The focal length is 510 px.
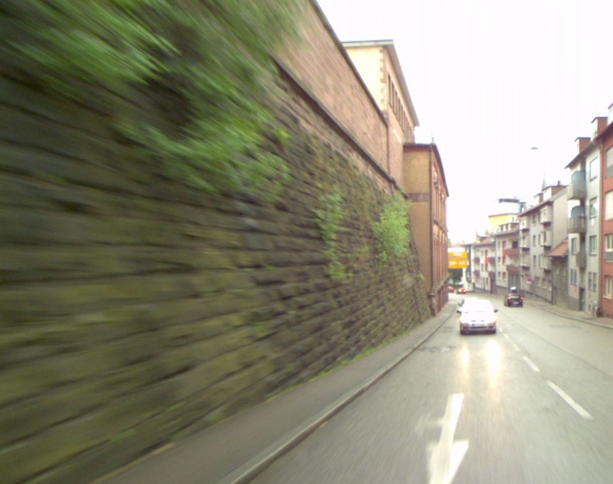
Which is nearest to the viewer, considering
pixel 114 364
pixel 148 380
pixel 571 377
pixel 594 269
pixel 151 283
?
pixel 114 364

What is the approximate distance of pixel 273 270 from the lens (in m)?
9.70

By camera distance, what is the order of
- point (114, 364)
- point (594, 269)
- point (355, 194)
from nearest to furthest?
point (114, 364), point (355, 194), point (594, 269)

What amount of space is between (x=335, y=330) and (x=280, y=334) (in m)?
3.38

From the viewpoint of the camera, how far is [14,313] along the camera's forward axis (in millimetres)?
4676

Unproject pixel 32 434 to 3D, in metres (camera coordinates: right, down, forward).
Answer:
(-1.91, 1.46, 4.47)

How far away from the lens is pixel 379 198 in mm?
23824

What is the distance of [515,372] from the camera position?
11.1 meters

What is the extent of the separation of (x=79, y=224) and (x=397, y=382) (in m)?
7.04

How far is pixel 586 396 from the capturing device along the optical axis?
776cm

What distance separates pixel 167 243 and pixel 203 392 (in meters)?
1.82

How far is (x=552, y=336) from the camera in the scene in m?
20.1

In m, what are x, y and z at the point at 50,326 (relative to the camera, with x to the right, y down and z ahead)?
(-1.94, 0.72, 4.95)

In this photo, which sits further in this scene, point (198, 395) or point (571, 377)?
point (571, 377)

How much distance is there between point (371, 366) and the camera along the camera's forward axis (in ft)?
42.5

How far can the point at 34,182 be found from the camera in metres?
5.34

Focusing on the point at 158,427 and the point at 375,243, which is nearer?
the point at 158,427

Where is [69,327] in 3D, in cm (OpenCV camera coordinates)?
(-187, 77, 515)

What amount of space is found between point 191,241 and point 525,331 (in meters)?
20.6

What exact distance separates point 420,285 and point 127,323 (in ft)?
93.0

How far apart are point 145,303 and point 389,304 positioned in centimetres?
1513

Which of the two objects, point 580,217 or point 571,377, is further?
point 580,217

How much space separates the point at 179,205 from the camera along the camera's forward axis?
740 centimetres
